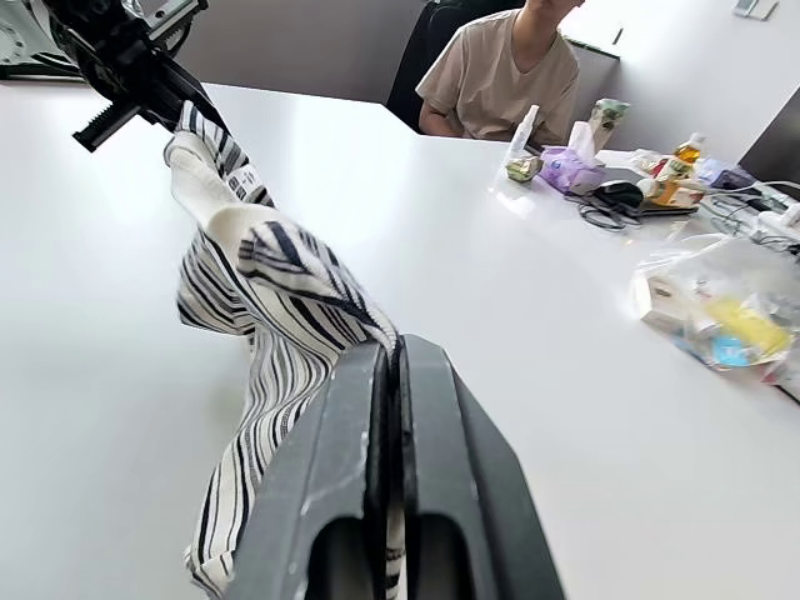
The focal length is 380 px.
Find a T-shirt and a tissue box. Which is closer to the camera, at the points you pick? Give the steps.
T-shirt: pixel (465, 94), depth ≈ 118.3 cm
Tissue box: pixel (565, 171), depth ≈ 83.0 cm
Depths: 83.0 < 118.3
Closer: tissue box
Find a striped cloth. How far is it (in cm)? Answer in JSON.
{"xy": [329, 319], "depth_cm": 9.5}
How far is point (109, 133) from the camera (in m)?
0.265
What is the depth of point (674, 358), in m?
0.502
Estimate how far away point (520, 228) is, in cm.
67.7
